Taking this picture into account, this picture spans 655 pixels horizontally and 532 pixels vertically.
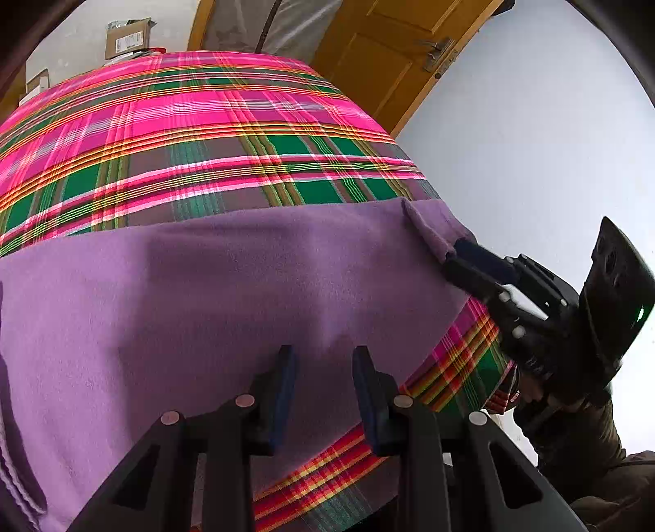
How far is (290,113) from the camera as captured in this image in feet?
0.879

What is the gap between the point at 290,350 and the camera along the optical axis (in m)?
0.120

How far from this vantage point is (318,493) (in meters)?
0.107

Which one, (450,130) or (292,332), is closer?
(292,332)

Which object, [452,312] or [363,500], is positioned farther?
[452,312]

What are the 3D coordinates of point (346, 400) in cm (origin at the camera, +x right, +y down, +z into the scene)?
(1.3, 6.5, 13.3)

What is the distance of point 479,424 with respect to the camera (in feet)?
0.197

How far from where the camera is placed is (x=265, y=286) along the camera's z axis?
141 millimetres

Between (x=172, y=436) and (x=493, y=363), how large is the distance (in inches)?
10.50

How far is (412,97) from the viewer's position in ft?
2.592

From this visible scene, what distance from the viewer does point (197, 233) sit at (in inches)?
5.50

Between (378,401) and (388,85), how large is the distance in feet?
4.219

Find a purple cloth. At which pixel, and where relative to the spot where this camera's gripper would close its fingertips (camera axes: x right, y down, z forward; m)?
(229, 294), offset (-0.052, -0.030, 0.001)

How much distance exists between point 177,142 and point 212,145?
3.6cm

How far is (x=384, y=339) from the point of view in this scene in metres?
0.160

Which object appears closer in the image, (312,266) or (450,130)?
(312,266)

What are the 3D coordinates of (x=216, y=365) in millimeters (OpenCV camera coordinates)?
(-54, 39, 114)

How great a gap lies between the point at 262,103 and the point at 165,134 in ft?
0.469
